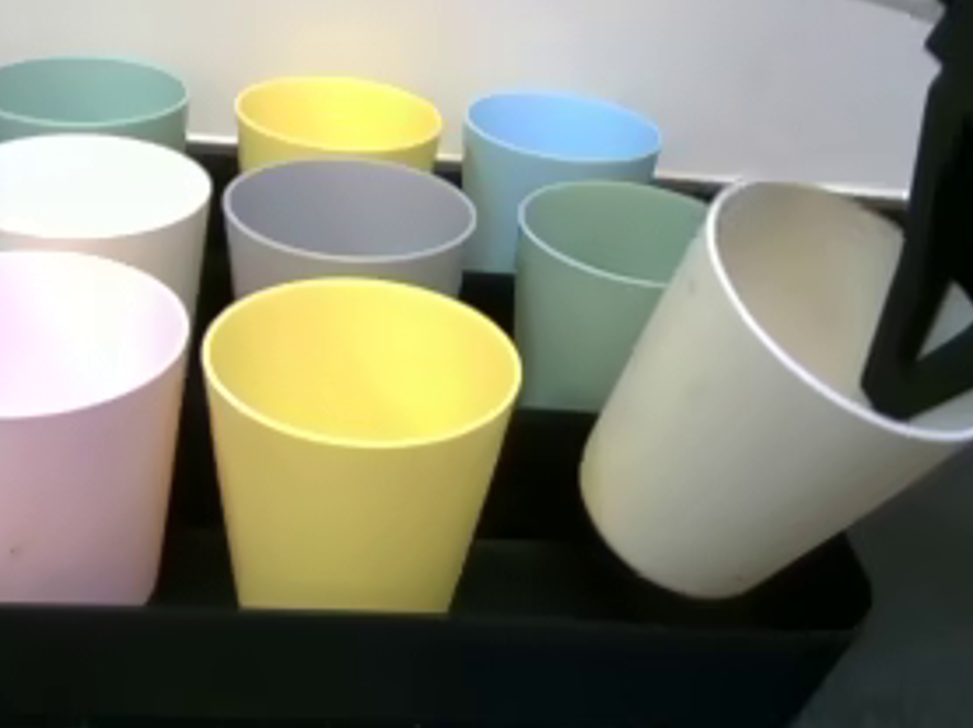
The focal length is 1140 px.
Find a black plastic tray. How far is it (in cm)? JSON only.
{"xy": [327, 649], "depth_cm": 26.2}
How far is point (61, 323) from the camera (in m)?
0.279
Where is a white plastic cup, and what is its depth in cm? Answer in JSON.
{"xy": [743, 439], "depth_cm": 23.5}
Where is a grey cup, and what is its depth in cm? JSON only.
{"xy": [348, 225], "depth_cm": 34.4}
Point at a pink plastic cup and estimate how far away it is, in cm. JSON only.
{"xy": [26, 421], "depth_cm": 22.9}
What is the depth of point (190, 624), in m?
0.255
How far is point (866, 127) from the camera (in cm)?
47.7
